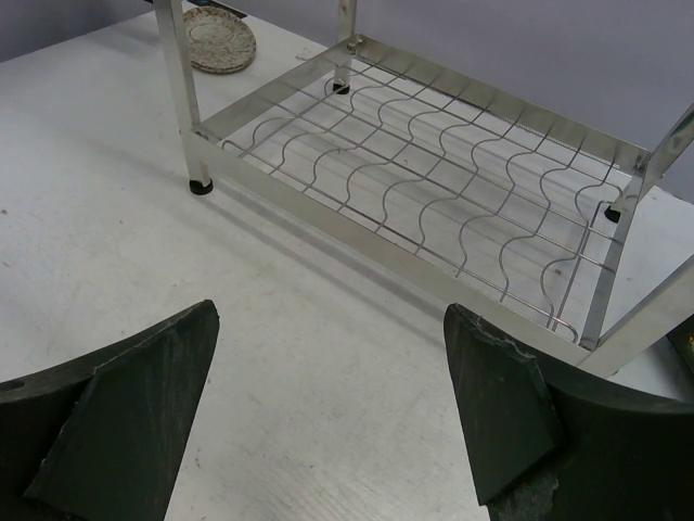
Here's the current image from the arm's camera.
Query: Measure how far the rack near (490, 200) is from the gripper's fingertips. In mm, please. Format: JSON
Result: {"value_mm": 373}
